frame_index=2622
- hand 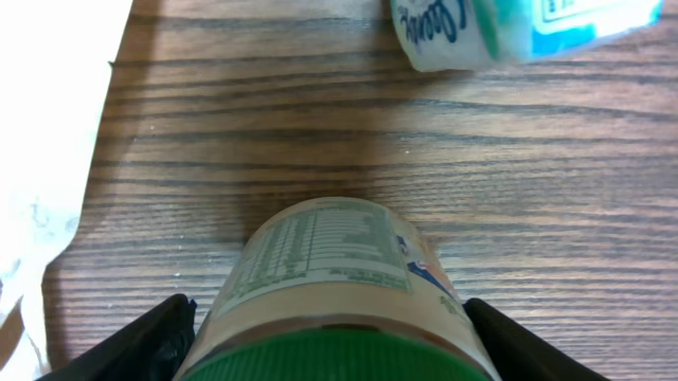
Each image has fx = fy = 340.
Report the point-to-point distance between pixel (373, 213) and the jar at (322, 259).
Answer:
31mm.
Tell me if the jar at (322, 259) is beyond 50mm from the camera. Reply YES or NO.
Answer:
YES.
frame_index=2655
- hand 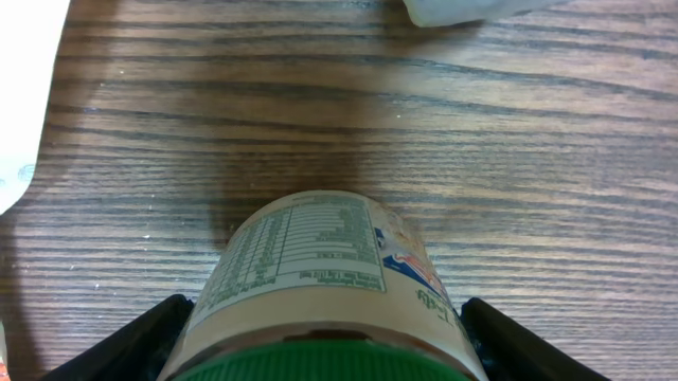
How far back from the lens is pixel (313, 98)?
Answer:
97mm.
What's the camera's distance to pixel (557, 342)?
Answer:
132mm.
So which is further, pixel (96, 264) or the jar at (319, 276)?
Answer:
Pixel (96, 264).
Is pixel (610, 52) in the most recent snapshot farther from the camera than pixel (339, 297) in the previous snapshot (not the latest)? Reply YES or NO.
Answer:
YES.
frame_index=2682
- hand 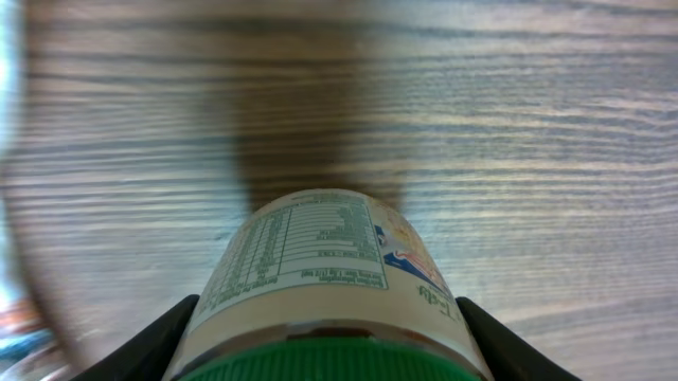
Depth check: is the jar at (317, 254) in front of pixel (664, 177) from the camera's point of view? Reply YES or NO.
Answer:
YES.
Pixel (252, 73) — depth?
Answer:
103mm.
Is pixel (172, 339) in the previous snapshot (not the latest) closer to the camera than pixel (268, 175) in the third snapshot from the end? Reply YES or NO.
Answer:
YES.
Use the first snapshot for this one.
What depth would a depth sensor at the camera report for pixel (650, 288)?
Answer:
120mm.
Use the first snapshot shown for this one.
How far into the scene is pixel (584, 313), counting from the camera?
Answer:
124mm.
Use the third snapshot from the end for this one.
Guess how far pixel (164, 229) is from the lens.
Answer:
114mm.
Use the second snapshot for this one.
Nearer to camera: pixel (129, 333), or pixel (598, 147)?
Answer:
Pixel (129, 333).
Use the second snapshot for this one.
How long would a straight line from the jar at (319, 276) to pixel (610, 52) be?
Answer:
100mm.
